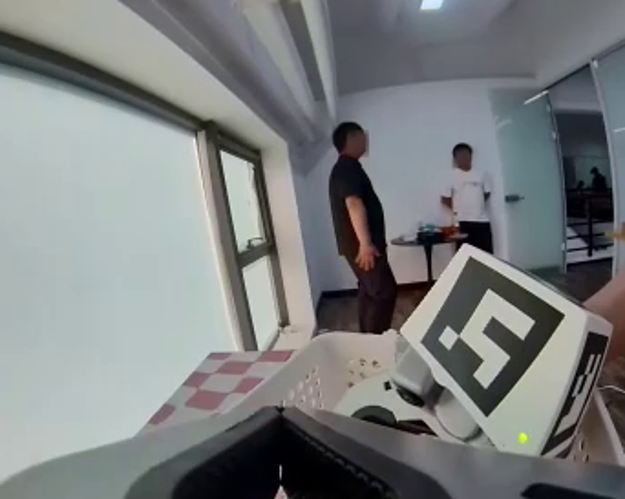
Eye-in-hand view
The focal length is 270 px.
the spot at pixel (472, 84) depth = 115 in
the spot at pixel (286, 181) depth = 95 in
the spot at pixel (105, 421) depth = 27 in
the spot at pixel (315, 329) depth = 101 in
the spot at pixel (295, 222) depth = 97 in
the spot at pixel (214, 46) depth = 44 in
